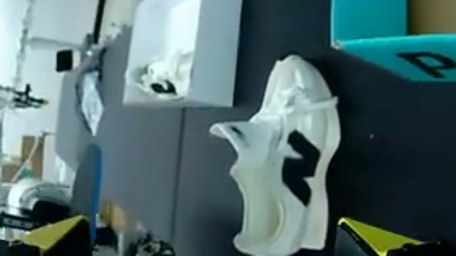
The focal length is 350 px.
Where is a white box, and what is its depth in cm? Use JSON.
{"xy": [206, 25], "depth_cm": 63.7}
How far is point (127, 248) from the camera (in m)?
2.461
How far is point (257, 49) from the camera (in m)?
0.630
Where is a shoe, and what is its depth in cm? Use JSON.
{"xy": [286, 146], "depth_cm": 43.2}
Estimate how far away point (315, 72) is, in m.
0.466
